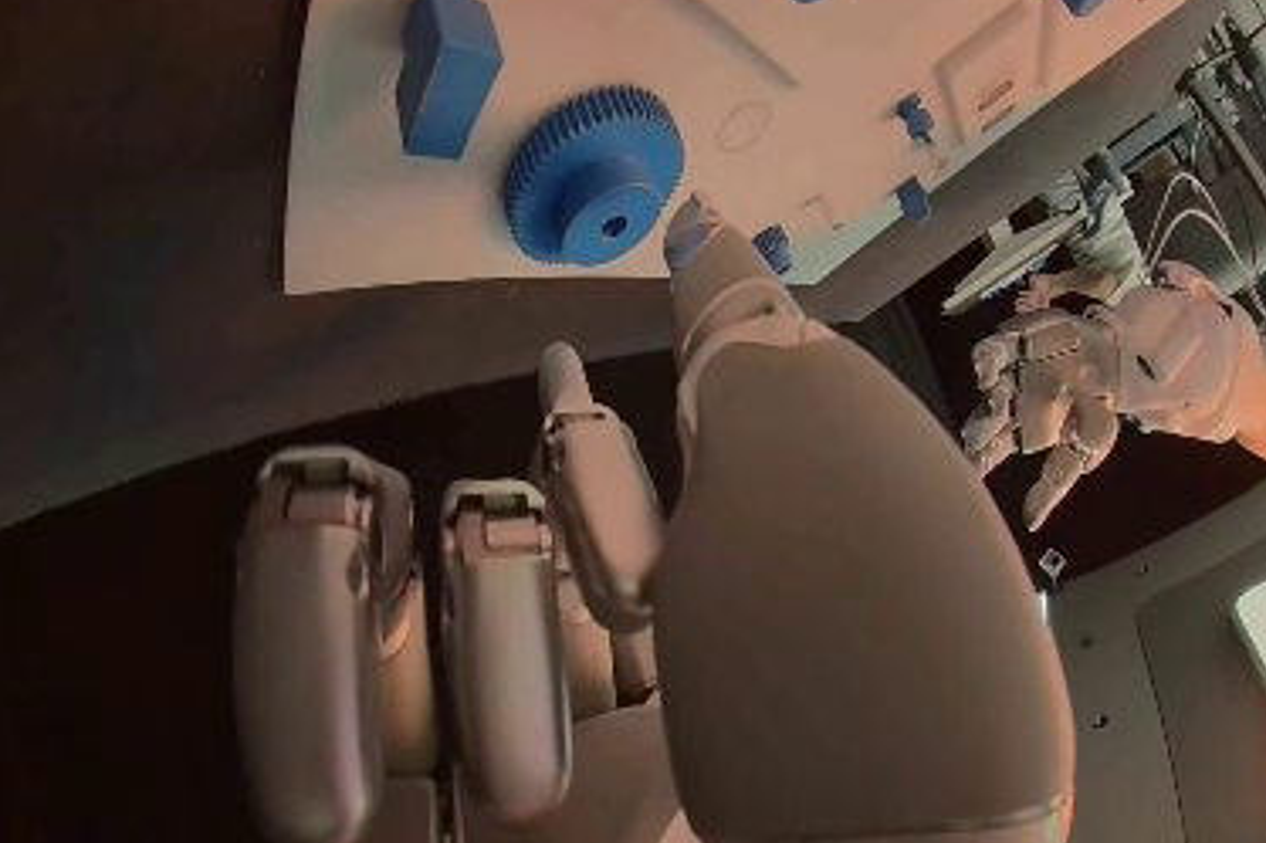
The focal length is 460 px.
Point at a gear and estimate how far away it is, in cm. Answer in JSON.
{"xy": [590, 177], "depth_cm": 12.5}
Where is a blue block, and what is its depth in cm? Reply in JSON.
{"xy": [445, 62], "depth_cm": 6.4}
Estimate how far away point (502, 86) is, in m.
0.10
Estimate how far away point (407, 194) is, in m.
0.12
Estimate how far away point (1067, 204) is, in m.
1.18
